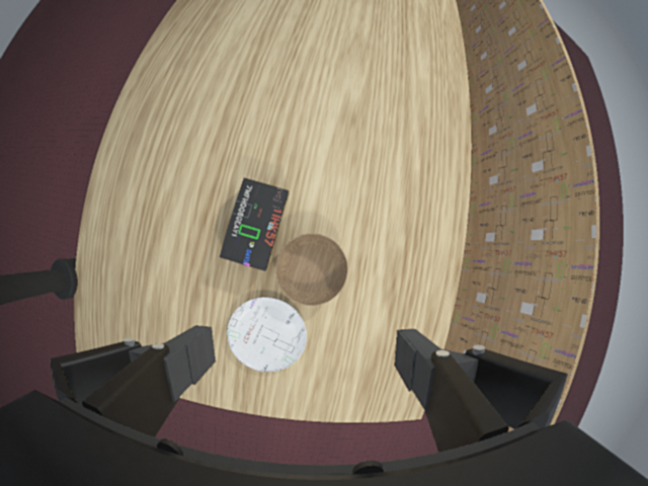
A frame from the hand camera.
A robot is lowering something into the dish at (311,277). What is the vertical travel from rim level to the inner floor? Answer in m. 0.034
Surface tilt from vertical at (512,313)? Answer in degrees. 0
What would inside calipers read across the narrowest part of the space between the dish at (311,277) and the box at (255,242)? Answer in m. 0.013
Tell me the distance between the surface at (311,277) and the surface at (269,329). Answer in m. 0.120
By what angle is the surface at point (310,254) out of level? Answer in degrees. 0
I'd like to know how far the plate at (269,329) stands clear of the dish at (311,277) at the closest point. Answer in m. 0.018
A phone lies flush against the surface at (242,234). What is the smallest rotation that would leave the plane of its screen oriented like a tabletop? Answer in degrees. 0
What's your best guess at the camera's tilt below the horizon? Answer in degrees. 81
